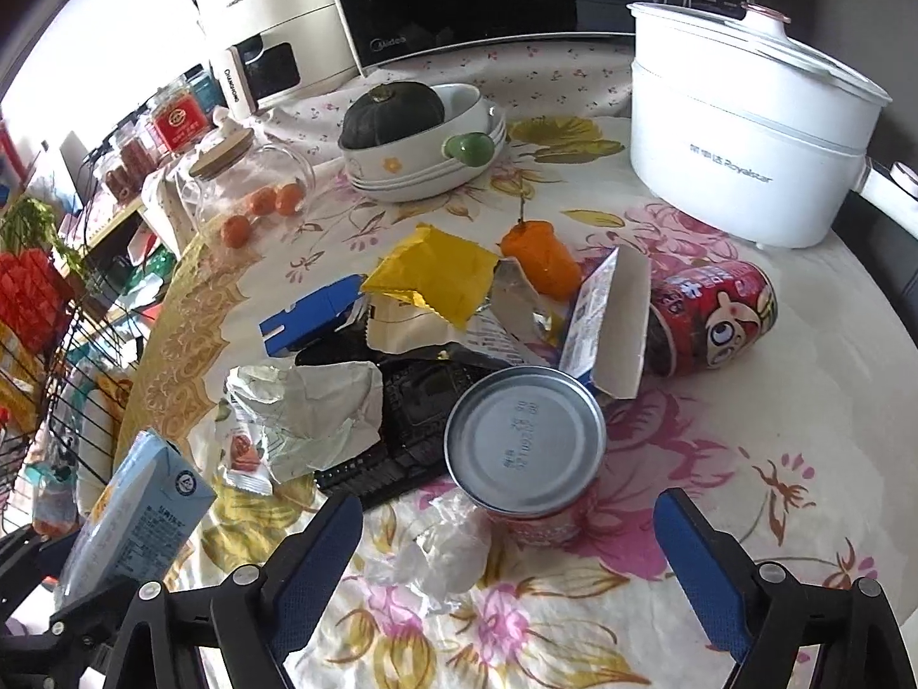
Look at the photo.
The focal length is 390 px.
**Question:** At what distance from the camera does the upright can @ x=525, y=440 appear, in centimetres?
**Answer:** 12.1cm

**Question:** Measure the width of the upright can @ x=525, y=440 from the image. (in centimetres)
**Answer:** 5.1cm

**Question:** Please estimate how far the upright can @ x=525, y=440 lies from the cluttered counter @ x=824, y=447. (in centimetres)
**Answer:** 20.0cm

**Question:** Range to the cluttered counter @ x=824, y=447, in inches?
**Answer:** 7.1in

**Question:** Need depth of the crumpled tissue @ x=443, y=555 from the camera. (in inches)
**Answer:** 5.8in

